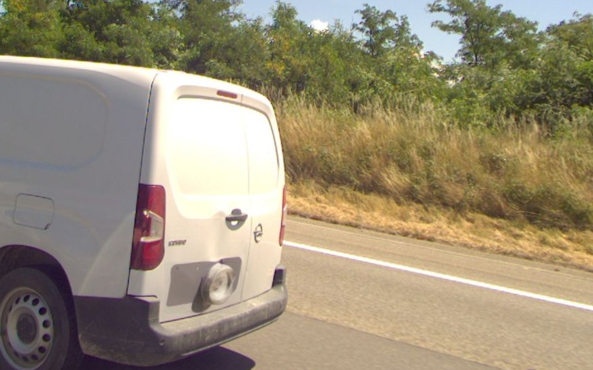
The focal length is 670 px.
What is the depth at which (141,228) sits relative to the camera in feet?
10.6

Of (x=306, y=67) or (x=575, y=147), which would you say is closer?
(x=575, y=147)

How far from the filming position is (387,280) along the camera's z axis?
28.7 feet

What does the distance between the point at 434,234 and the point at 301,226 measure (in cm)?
1132

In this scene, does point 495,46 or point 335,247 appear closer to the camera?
point 335,247

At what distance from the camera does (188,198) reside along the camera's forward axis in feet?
10.4

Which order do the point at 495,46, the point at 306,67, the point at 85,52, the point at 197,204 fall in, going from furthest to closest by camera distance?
the point at 495,46 > the point at 85,52 > the point at 306,67 > the point at 197,204

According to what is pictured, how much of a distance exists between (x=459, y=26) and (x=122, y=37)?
26.8m

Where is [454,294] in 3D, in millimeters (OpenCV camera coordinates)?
(1879, 1264, 8554)

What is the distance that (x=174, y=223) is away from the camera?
10.4ft

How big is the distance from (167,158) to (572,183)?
543 inches

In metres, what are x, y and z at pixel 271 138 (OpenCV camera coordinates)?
(-0.12, -0.21, 3.12)

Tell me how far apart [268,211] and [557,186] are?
13.3 meters

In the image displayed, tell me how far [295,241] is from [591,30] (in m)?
46.8

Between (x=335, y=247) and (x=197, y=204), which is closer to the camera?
(x=335, y=247)

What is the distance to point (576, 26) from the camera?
154 ft

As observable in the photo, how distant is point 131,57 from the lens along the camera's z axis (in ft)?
94.6

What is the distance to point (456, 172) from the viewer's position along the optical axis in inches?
633

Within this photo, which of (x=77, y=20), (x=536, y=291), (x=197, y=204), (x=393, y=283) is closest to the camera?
(x=197, y=204)

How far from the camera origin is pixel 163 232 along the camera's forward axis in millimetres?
3186

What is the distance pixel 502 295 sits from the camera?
9054mm

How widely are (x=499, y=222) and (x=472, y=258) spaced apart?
2.71 metres

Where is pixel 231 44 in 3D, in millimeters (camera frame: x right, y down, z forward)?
(-2760, -5661, 27741)
